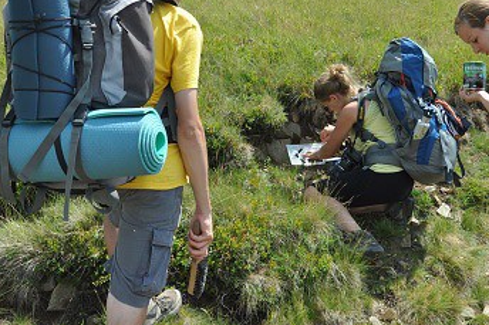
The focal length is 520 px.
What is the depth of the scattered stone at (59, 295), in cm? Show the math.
Opposite edges: (61, 282), (61, 311)
Actual size ~ 22.8 cm
Size in pixels = 311 - 282 = 29 px
Distance = focal length * actual size / size in pixels = 520 * 22.8 / 29 = 408.8 cm
